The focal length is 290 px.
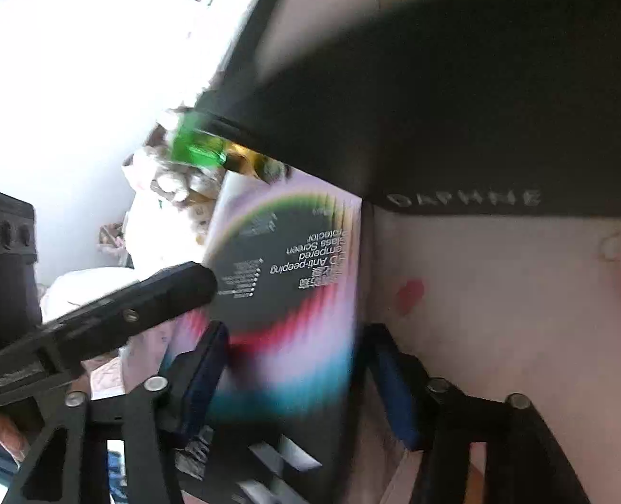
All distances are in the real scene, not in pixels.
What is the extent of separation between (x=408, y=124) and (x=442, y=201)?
0.162ft

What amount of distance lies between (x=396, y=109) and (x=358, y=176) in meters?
0.046

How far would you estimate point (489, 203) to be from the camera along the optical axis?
0.095 metres

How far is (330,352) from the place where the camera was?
4.21 inches

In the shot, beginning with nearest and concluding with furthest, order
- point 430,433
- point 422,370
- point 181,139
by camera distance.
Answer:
point 430,433
point 422,370
point 181,139

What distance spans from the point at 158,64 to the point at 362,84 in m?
2.351

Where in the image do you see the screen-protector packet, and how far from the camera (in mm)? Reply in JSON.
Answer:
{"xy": [296, 268], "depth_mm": 139}

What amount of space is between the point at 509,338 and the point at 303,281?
3.51 inches

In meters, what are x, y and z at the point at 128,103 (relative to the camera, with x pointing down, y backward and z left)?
(-1.071, -1.614, 1.284)

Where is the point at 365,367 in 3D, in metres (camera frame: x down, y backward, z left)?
(0.045, -0.108, -0.022)

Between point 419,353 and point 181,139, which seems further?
point 181,139

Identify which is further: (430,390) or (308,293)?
(308,293)

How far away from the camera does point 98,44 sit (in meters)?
1.298

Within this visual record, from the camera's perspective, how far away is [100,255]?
1.781 meters

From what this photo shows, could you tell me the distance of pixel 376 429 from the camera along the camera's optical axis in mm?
108

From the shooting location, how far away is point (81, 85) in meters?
1.354

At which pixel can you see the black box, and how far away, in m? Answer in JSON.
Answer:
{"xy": [467, 125], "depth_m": 0.060}

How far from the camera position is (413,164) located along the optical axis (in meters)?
0.088

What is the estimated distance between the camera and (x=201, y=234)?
0.264 metres
